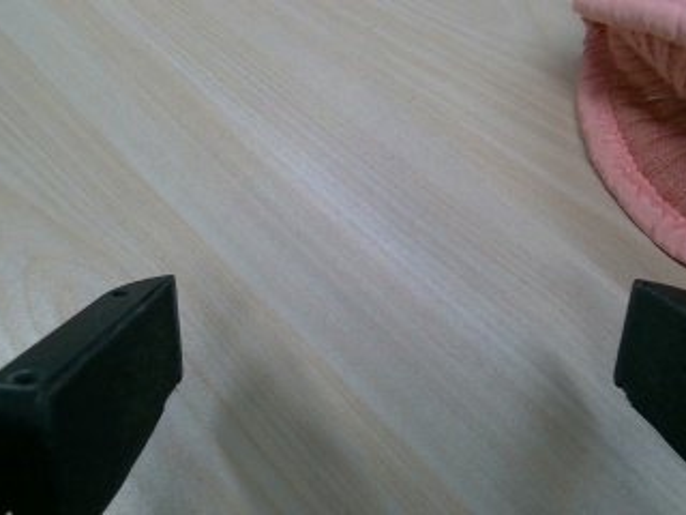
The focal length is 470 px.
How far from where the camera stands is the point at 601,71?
0.139 meters

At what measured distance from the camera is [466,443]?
0.103 meters

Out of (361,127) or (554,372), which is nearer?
(554,372)

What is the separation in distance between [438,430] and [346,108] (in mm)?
98

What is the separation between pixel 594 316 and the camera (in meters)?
0.114

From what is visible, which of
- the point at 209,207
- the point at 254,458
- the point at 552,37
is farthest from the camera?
the point at 552,37

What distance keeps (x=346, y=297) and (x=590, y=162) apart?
8.2 cm

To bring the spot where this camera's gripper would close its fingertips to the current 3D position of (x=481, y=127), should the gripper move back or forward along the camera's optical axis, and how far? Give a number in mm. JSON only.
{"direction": "forward", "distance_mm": 29}

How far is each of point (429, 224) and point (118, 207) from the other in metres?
0.088

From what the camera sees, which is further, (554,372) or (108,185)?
(108,185)

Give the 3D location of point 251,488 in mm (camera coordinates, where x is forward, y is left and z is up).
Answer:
(101, 20, -50)

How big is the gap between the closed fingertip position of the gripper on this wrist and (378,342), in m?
0.012

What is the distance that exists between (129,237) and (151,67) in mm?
66

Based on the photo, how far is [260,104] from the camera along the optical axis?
149mm

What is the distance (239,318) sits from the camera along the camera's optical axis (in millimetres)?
118

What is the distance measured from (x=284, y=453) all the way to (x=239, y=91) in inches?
4.36

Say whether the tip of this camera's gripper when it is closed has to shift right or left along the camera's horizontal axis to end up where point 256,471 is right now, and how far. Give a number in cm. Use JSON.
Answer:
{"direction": "left", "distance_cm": 3.0}

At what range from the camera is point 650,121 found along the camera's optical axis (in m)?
0.123

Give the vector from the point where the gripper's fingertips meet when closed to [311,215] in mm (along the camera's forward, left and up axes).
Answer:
(18, 19, 20)

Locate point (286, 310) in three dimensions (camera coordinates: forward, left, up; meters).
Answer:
(0.118, 0.014, -0.013)

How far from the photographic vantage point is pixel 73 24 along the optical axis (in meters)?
0.170

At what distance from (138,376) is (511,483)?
7.9 cm

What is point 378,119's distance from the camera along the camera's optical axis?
0.144m

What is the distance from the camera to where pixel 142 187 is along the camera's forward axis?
5.37 inches

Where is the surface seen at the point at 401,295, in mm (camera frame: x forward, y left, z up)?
(119, -15, -10)

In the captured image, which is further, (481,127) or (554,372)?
(481,127)

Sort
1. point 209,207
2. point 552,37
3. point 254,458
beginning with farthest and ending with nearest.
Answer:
point 552,37 > point 209,207 > point 254,458
